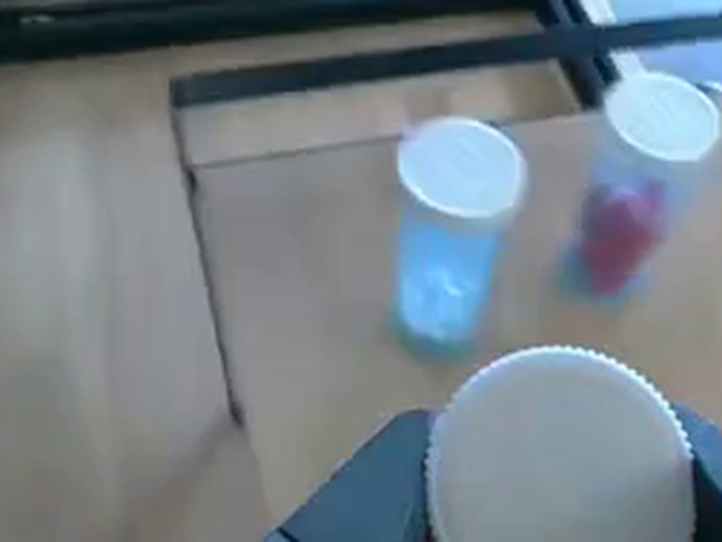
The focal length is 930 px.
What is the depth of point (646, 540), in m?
0.08
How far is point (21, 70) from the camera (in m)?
0.46
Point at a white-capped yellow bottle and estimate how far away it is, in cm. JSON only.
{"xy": [562, 486], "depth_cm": 8.5}
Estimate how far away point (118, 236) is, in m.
0.41
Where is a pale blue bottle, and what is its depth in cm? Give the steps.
Position in the image: (451, 248)
Edge pixels: (398, 234), (501, 238)
Size in the image = √((501 − 398)² + (238 − 234)²) = 103 px
Real size ≈ 2.2 cm
Distance = focal length × real size / size in the image = 930 × 2.2 / 103 = 19.9 cm
